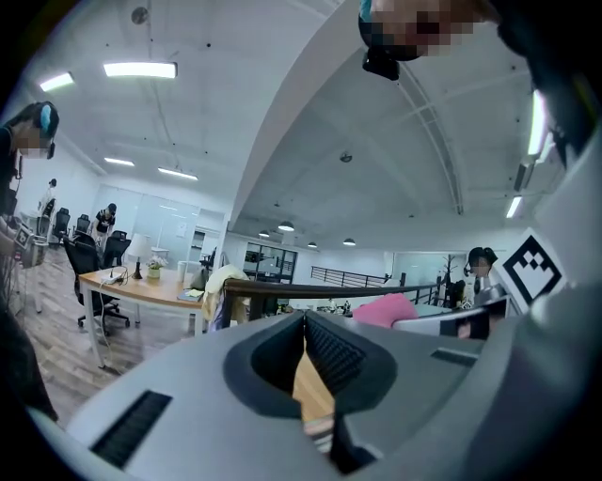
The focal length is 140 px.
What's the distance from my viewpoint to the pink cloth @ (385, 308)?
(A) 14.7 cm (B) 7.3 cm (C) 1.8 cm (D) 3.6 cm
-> A
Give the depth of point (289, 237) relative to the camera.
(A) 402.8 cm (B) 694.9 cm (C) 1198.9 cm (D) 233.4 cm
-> B
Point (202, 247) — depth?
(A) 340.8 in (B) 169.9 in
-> B
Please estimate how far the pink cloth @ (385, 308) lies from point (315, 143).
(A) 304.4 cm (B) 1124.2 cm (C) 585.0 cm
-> A
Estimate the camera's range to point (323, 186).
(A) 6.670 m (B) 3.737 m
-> B
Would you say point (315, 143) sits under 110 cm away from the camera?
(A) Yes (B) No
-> B
